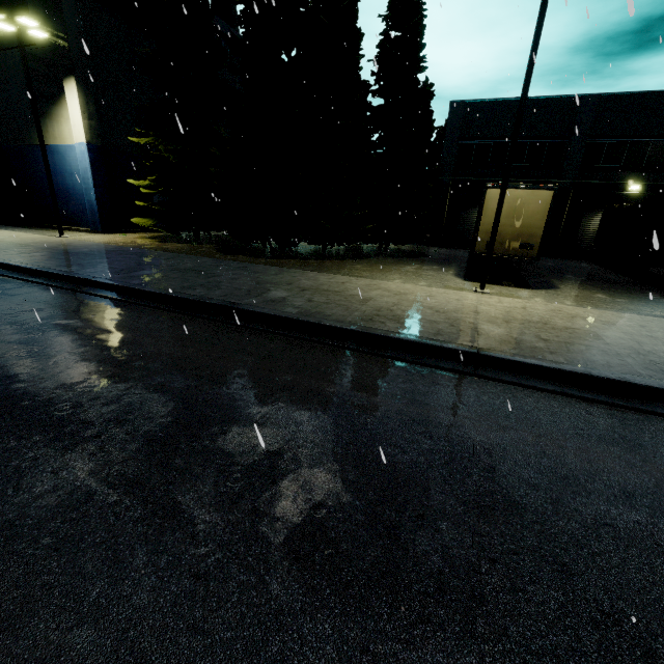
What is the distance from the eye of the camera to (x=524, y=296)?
11312mm

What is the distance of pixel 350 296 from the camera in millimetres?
9211

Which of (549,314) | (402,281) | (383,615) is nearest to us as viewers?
(383,615)

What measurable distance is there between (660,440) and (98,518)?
626 cm

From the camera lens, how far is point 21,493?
2.92m

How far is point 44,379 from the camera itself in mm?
4715

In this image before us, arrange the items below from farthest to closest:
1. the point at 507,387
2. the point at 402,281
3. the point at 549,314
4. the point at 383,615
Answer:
the point at 402,281, the point at 549,314, the point at 507,387, the point at 383,615

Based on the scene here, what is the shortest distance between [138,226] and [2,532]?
86.2 ft

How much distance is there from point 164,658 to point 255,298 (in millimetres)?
7132

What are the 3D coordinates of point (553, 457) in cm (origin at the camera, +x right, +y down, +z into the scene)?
(252, 142, 378)

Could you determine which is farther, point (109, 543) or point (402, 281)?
point (402, 281)

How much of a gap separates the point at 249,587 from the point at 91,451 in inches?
90.1

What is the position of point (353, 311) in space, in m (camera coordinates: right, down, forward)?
(0.50, -0.48, 7.82)

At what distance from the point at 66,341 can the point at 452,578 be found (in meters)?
6.83

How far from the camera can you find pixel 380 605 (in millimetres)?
2252

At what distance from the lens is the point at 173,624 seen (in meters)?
2.09

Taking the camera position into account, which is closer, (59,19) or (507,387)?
(507,387)

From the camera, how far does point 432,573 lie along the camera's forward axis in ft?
8.12

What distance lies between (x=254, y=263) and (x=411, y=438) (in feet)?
39.7

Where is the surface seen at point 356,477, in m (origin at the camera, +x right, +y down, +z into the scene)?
(0.24, 1.46, 3.32)

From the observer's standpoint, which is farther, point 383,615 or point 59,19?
point 59,19

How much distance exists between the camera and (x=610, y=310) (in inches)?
397

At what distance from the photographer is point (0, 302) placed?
25.6 ft
